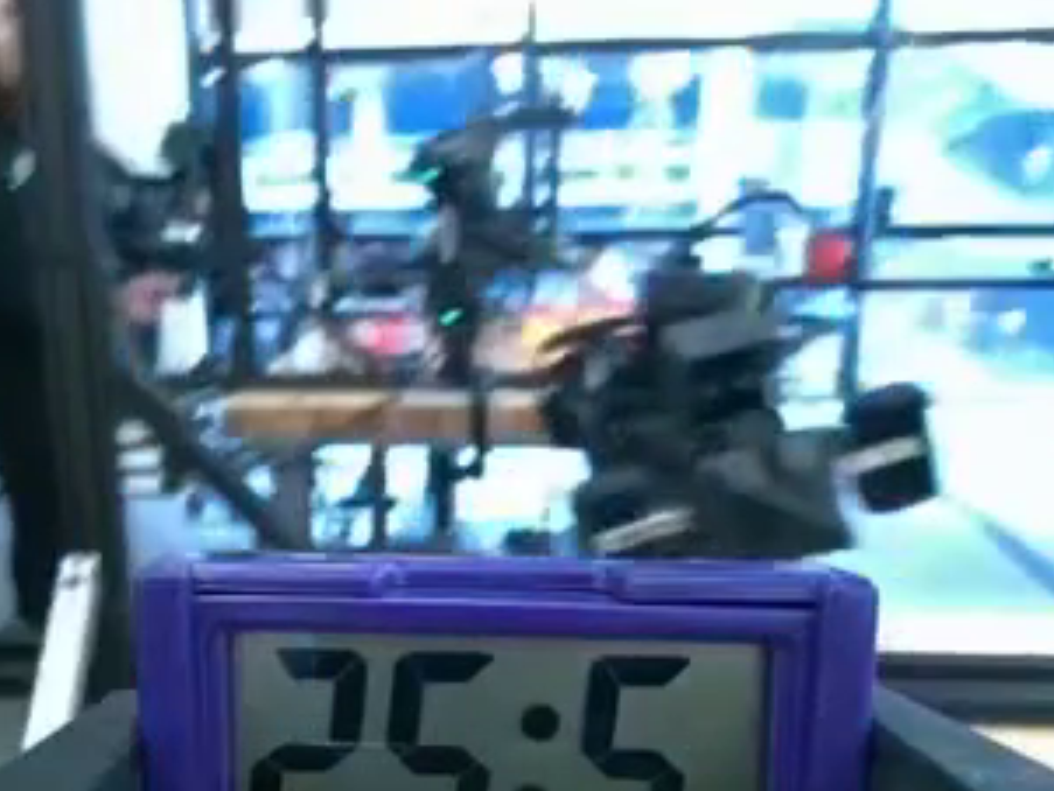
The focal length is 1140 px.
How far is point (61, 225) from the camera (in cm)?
69.2
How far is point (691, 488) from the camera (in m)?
0.56
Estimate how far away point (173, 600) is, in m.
0.09
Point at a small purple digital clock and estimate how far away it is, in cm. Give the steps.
Position in the image: (505, 757)
Opposite edges: (144, 754), (861, 773)
Size in the image = √((861 - 144)² + (773 - 754)²) = 717 px
True size ≈ 5.9 cm
Distance = focal length · true size / size in the image = 1140 · 5.9 / 717 = 9.4 cm
